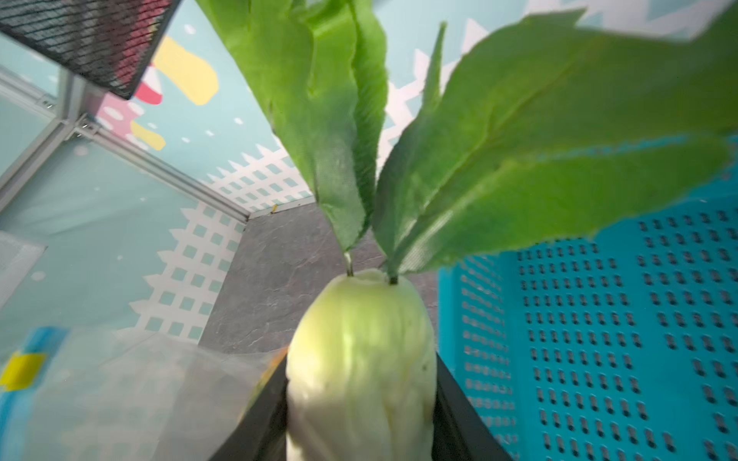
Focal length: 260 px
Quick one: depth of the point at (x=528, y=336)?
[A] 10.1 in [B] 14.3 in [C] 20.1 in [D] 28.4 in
[A] 10.1 in
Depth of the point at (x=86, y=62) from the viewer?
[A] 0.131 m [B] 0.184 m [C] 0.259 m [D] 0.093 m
[B] 0.184 m
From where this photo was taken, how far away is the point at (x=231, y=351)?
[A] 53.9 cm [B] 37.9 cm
[A] 53.9 cm
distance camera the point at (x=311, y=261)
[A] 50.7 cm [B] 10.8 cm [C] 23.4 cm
[A] 50.7 cm
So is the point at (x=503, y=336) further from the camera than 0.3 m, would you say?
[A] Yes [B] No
[B] No
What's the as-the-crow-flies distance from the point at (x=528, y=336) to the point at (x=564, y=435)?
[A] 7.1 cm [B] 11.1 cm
[A] 7.1 cm
